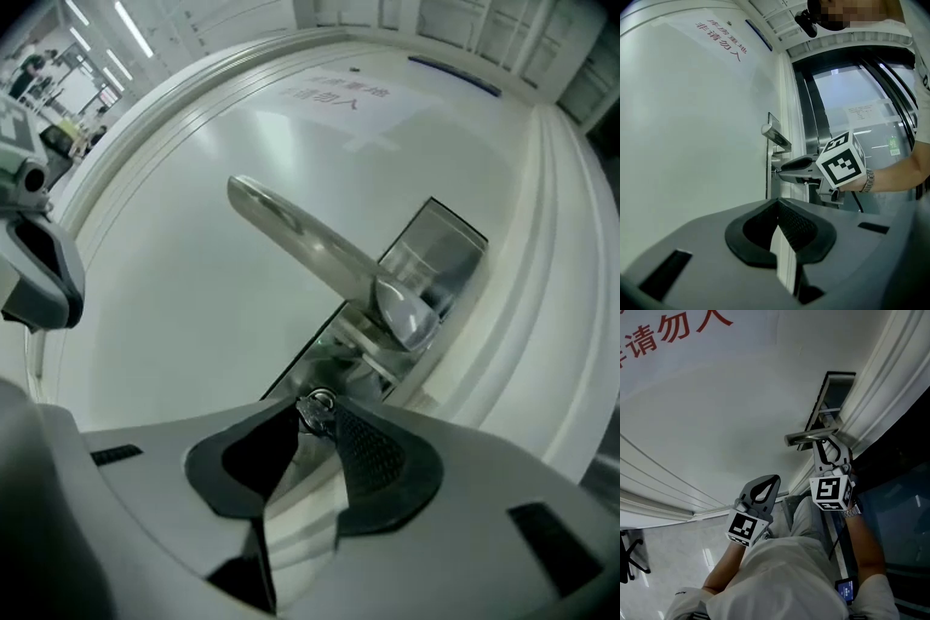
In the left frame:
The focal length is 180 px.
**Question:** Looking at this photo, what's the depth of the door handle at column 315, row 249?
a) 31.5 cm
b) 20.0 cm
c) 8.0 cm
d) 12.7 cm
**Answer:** c

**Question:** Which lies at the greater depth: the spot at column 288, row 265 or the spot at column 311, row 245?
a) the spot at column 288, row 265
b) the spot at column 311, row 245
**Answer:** a

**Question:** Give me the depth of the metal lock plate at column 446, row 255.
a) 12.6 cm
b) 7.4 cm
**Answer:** a

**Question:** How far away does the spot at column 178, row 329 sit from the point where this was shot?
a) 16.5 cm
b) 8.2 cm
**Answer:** a

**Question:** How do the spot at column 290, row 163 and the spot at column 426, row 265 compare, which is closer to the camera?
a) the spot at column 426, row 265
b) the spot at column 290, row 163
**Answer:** a

